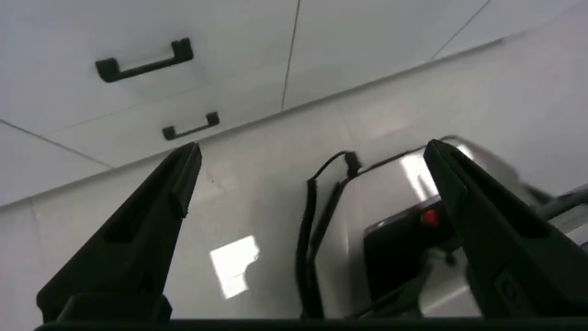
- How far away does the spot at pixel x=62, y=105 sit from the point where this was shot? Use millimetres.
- The depth is 360 mm.
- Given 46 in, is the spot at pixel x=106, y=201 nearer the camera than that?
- yep
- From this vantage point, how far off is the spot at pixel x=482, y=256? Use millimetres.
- I'd estimate 94 mm.
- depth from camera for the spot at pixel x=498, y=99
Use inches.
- The camera is 33.3 in from the spot at pixel x=498, y=99.
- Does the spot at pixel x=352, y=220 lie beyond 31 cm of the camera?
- yep
